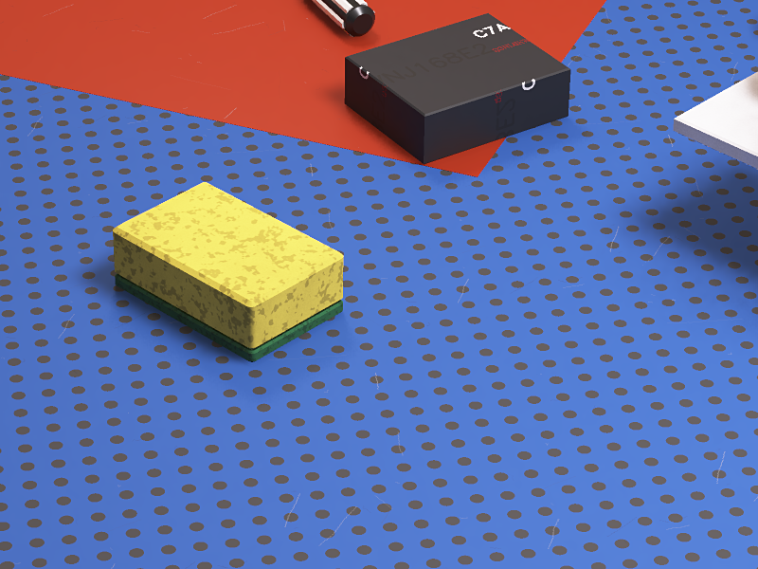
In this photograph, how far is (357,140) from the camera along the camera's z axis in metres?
1.381

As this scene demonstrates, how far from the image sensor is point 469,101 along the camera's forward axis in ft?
4.460

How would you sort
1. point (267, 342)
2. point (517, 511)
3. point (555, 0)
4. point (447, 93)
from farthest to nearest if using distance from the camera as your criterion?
point (555, 0) > point (447, 93) > point (267, 342) > point (517, 511)

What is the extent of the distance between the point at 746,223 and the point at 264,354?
249mm

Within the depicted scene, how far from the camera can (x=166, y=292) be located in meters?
1.243

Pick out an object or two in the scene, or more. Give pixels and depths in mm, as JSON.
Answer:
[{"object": "box", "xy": [457, 87], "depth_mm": 1369}]

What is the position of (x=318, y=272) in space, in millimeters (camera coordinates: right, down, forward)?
(-26, -5, 1229)

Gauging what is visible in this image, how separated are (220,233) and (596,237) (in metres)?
0.181

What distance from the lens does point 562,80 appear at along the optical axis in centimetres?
138.8

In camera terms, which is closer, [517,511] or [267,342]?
[517,511]

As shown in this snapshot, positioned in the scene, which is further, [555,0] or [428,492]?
[555,0]

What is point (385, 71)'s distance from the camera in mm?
1382

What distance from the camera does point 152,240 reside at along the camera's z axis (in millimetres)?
1245

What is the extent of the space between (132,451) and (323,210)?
20.6 centimetres

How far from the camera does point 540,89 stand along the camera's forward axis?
4.536ft

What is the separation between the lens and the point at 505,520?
3.710 feet

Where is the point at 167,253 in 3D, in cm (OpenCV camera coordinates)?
(-9.3, -1.3, 123.6)

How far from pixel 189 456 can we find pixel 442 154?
265 millimetres
